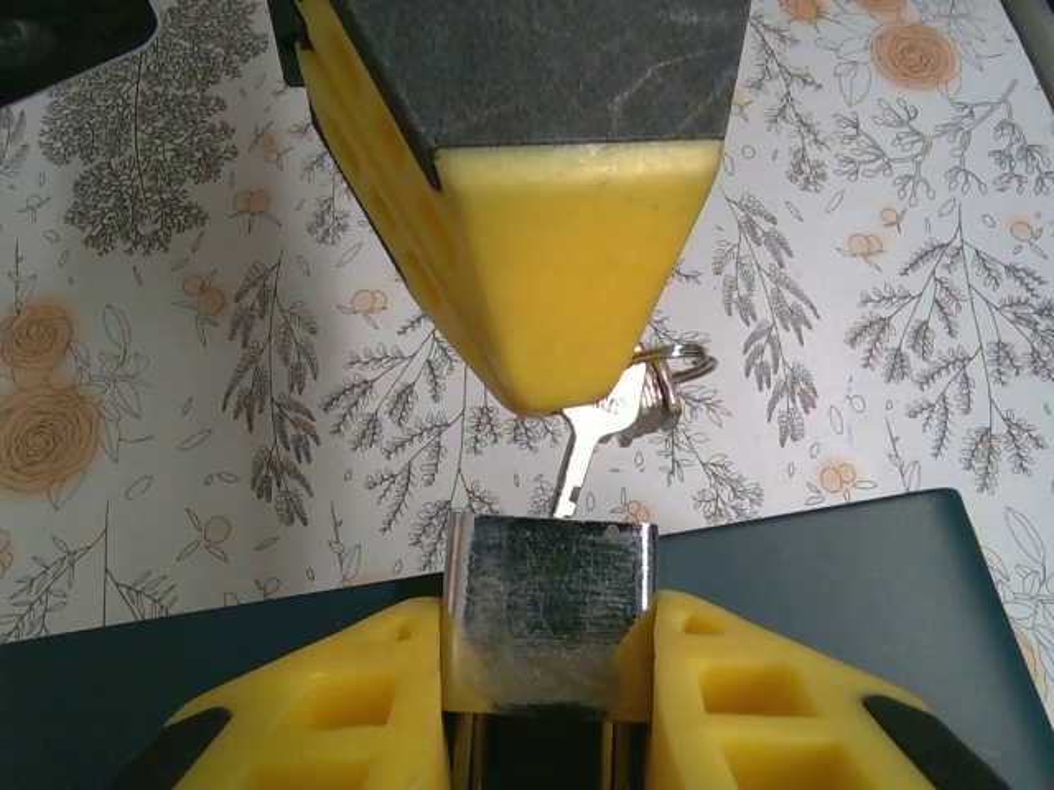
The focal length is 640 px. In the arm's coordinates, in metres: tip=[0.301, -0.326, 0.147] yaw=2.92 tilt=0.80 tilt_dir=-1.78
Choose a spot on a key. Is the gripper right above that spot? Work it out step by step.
Key: at (605, 418)
Going straight down, the gripper lands at: (544, 630)
Error right in the image ~ 0.010 m
Error up in the image ~ 0.030 m
Image right, in the arm's axes = (cos(yaw), sin(yaw)) = (cos(2.92), sin(2.92)) = (-0.976, 0.220)
Image up, in the arm's axes = (-sin(yaw), cos(yaw)) = (-0.220, -0.976)
Move = error right * image right + error up * image up = 0.010 * (-0.976, 0.220) + 0.030 * (-0.220, -0.976) = (-0.016, -0.027) m
New position = tip + move = (0.301, -0.326) + (-0.016, -0.027) = (0.285, -0.353) m
Distance to move = sqrt((-0.016)**2 + (-0.027)**2) = 0.031 m
Lined up (within 0.02 m)? 0.031 >= 0.02, so no
